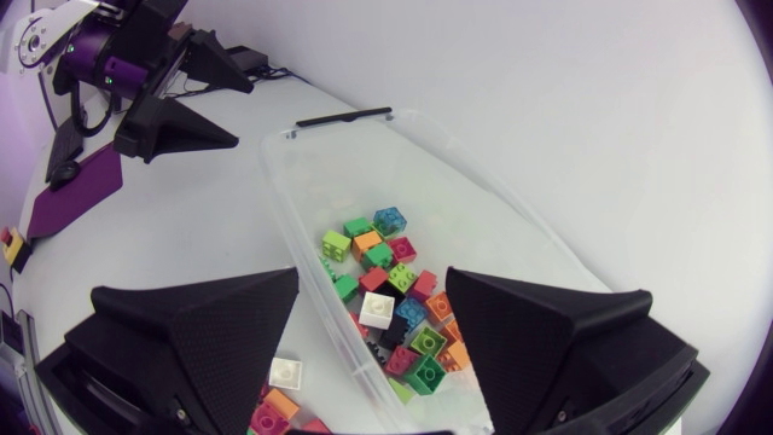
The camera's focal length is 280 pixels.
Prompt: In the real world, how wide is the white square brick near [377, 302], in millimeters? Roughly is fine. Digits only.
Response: 32

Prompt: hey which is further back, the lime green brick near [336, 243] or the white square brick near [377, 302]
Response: lime green brick

